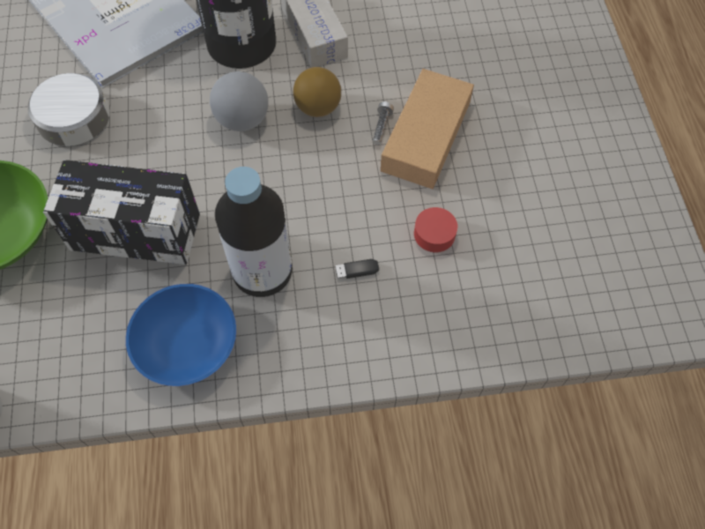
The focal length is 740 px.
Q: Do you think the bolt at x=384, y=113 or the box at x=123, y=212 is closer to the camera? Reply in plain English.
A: the box
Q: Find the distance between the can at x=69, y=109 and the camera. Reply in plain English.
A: 0.841 metres, roughly.
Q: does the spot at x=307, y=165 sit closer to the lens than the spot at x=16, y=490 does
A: yes
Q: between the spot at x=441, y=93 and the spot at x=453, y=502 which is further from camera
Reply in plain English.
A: Farther: the spot at x=453, y=502
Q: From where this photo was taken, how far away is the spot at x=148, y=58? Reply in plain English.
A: I'd say 0.917 metres.
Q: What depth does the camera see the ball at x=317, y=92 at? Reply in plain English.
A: It's roughly 0.836 metres from the lens.
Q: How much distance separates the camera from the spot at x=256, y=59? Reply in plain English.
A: I'd estimate 0.910 metres.
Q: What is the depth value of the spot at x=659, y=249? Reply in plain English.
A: Maybe 0.803 metres.
